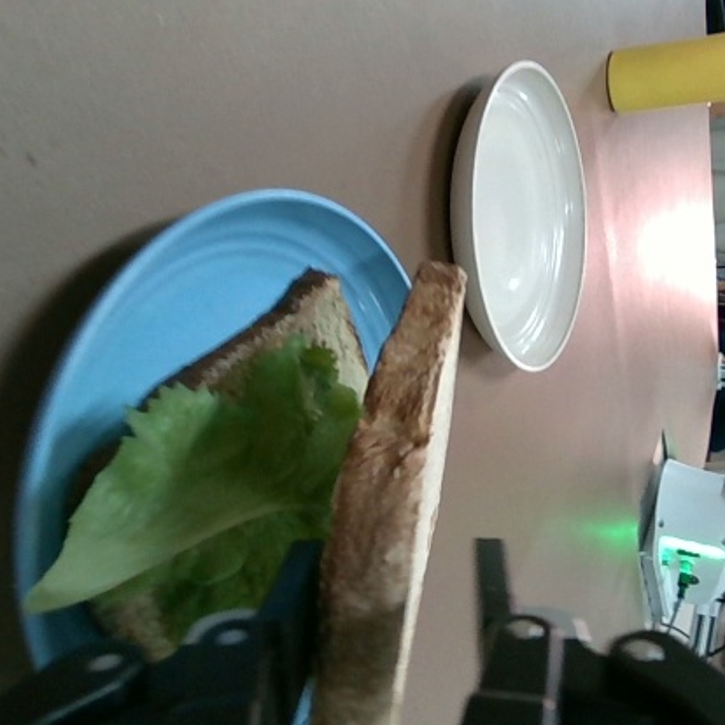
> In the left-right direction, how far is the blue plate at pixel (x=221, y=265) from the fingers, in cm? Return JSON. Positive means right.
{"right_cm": -6.7}
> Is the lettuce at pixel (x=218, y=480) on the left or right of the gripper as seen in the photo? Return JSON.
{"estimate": "left"}
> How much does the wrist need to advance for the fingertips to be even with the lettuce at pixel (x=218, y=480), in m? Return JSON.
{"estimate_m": 0.035}
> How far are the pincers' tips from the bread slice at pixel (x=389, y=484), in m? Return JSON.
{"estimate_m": 0.038}
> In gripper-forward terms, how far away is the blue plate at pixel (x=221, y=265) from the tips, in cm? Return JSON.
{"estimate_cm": 7.9}
